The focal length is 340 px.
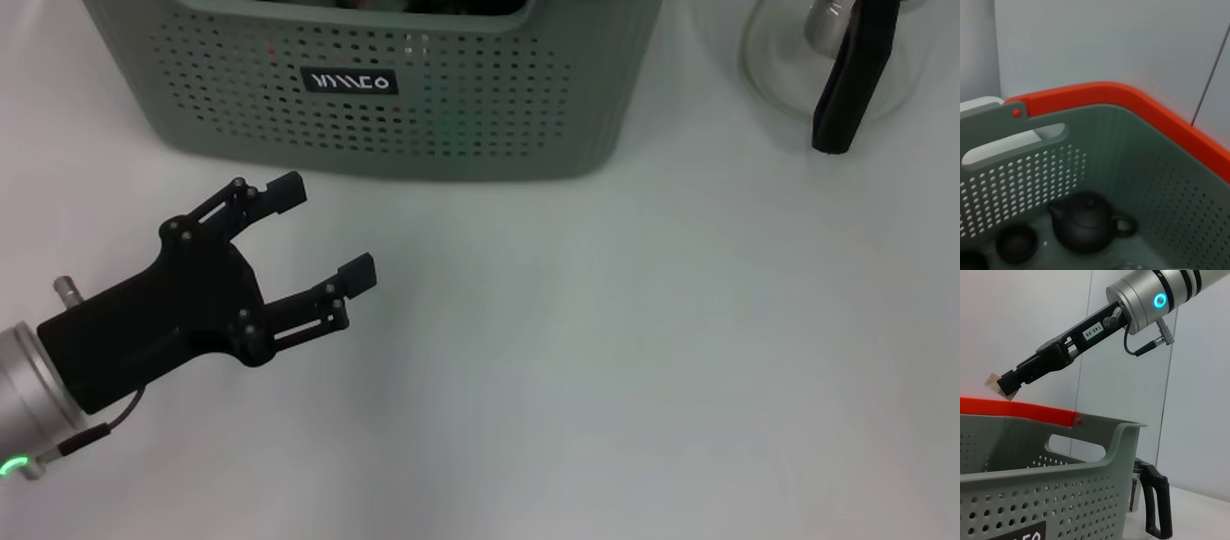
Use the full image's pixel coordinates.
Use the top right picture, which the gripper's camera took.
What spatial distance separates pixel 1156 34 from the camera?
1.083 feet

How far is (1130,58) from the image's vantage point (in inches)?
15.00

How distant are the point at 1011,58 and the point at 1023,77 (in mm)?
48

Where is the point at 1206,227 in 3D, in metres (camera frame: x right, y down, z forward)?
(0.118, 0.098, 0.357)

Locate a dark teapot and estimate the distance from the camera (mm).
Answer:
(1089,222), 427 mm

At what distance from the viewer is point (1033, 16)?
509 mm

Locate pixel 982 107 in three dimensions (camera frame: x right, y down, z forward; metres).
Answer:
(-0.104, -0.025, 0.323)

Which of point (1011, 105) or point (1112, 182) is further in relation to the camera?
point (1112, 182)

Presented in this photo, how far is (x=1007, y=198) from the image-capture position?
40.7cm

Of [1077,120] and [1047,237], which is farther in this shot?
[1047,237]

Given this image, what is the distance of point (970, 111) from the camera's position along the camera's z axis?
0.318 m

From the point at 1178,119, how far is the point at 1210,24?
99 millimetres

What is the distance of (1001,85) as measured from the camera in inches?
27.74

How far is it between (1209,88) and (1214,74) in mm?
14

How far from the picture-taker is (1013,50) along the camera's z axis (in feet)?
1.979

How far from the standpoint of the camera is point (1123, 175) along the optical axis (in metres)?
0.451

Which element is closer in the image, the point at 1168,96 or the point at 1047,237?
the point at 1168,96

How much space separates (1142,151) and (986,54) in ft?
1.339
